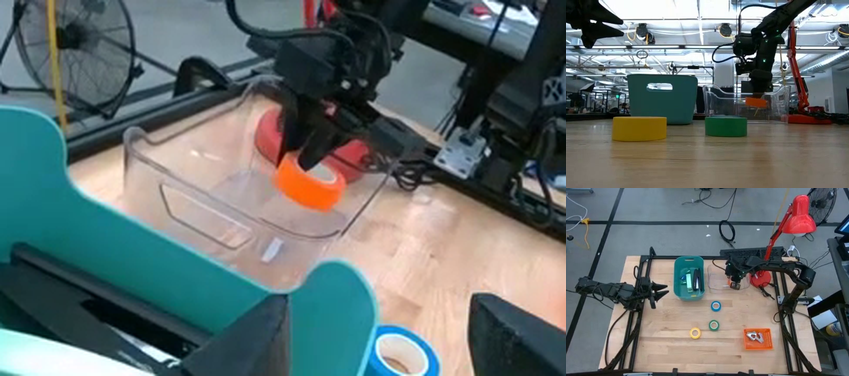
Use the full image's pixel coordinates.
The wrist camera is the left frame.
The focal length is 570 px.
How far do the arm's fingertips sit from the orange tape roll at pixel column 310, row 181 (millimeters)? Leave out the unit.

393

